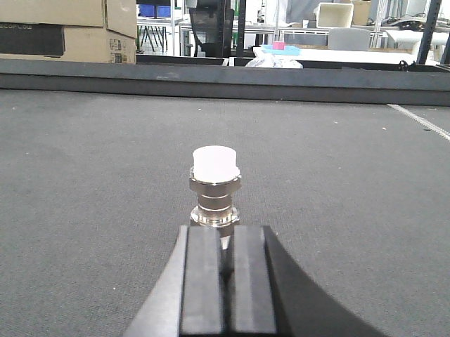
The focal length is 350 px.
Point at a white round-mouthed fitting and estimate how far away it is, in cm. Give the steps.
Position in the image: (214, 161)
Opposite edges: (194, 165), (236, 163)
Apparent size = √((236 - 194)² + (165 - 163)²) = 42 px
Actual size ≈ 3.8 cm
Depth = focal length · actual size / apparent size = 350 · 3.8 / 42 = 31.7 cm
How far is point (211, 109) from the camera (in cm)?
78.7
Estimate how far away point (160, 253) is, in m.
0.334
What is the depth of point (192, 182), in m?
0.303
